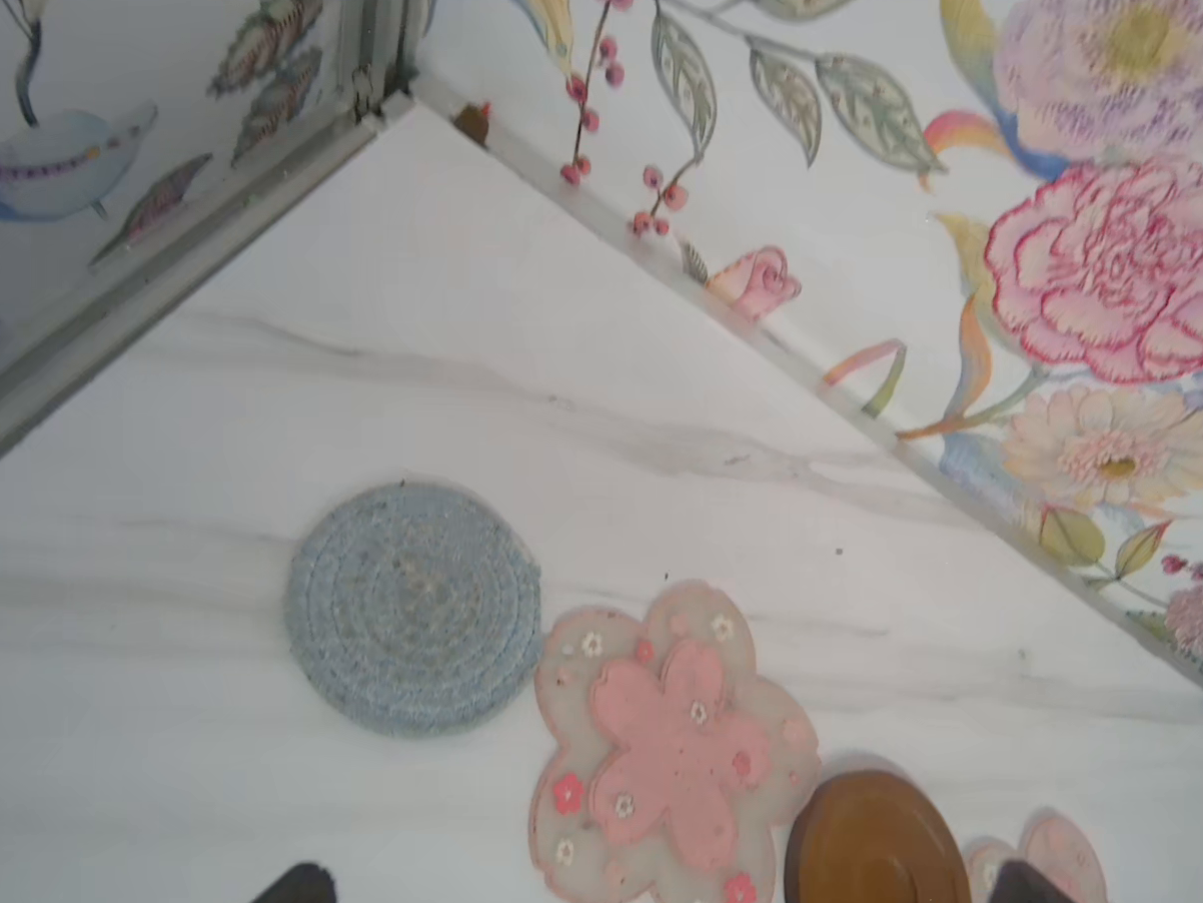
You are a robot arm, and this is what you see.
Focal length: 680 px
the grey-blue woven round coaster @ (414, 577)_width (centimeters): 10.8
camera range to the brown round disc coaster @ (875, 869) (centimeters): 33.7
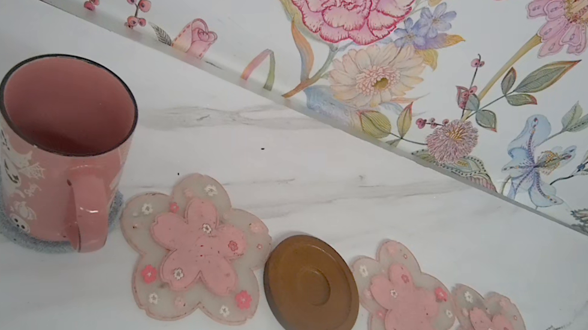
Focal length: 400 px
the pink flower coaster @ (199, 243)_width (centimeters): 14.1
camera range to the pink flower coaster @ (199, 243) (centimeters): 40.1
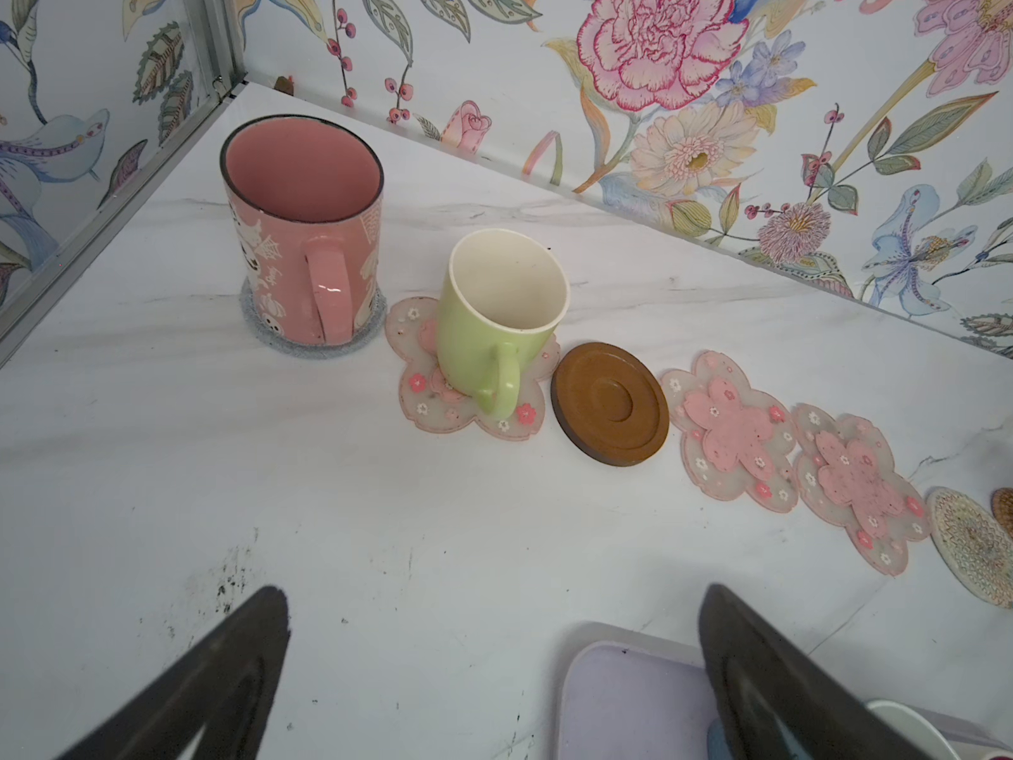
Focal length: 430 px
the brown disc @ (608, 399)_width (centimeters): 10.8
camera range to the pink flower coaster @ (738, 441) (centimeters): 40.2
